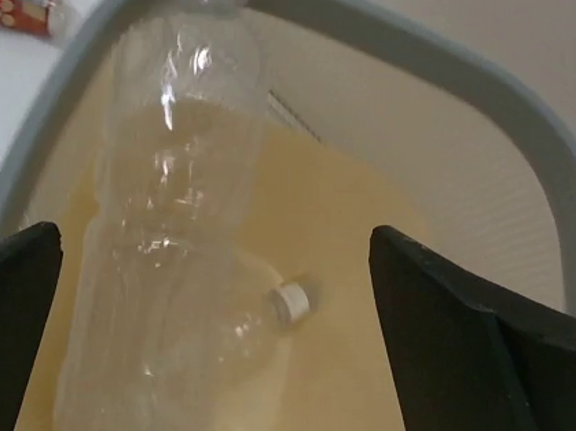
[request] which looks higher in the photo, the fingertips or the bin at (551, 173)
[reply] the bin at (551, 173)
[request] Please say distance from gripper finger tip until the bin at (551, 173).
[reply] about 20.4 centimetres
